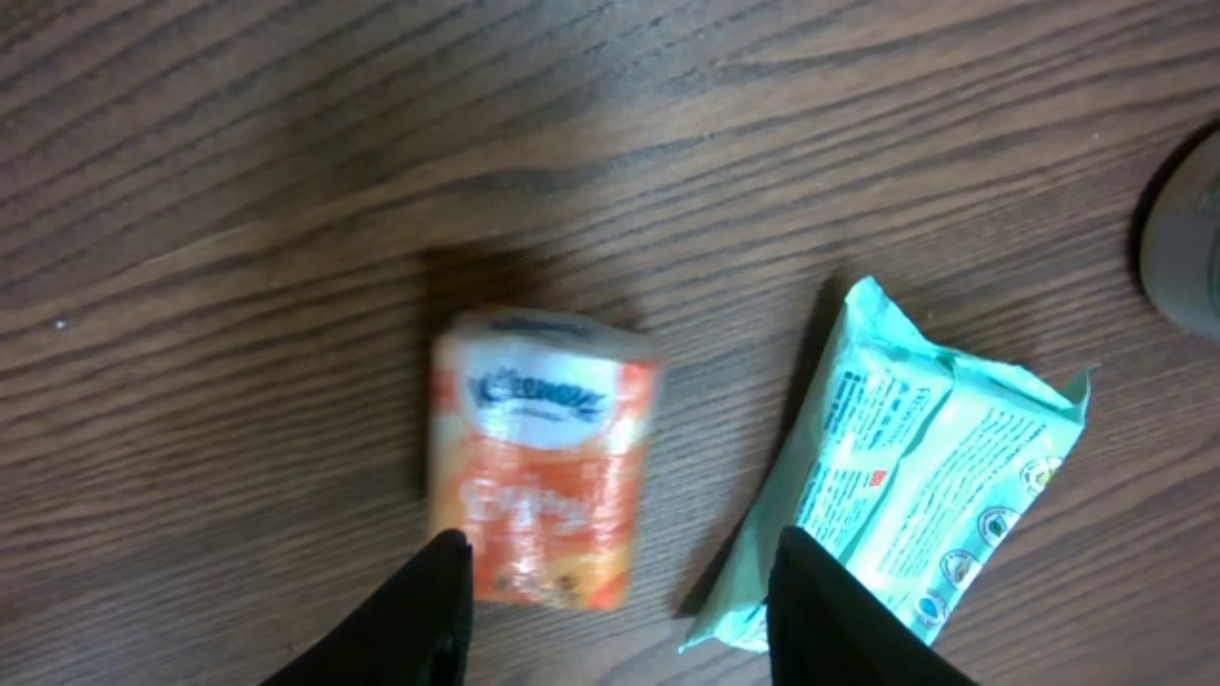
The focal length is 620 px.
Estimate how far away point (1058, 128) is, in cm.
16.4
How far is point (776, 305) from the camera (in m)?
0.174
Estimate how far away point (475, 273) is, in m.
0.161
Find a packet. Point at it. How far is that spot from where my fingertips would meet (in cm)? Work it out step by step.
Where the fingertips would meet: at (606, 564), depth ≈ 9.5 cm
Packet: at (935, 435), depth ≈ 16.2 cm
Forward = object depth − fingertip depth = 16.2 − 9.5 = 6.7 cm
Right of the fingertips ≈ 8.6 cm
Down from the fingertips ≈ -1.0 cm
Total distance = √(forward² + right² + down²) = √(6.7² + 8.6² + (-1.0)²) = 10.9 cm
